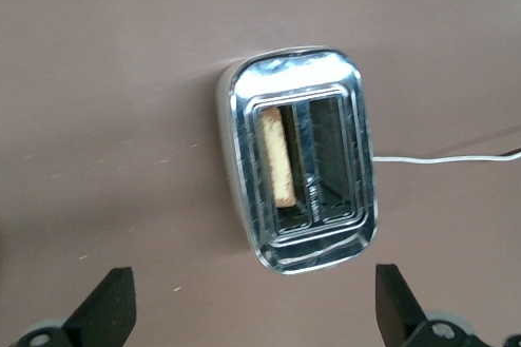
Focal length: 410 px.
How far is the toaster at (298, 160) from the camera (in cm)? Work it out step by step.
True size ≈ 24.6 cm
Edge pixels: (283, 50), (314, 269)
Size in pixels = √((314 - 283)² + (269 - 50)²) = 221 px
Depth = focal length × true size / size in pixels = 410 × 24.6 / 221 = 45.6 cm
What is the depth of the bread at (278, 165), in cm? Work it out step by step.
True size ≈ 10.8 cm
Edge pixels: (269, 109), (286, 206)
Size in pixels = √((286 - 269)² + (206 - 109)²) = 98 px
Depth = focal length × true size / size in pixels = 410 × 10.8 / 98 = 45.2 cm
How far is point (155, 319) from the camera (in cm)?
60.1
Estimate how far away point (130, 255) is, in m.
0.585
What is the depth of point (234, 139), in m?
0.429
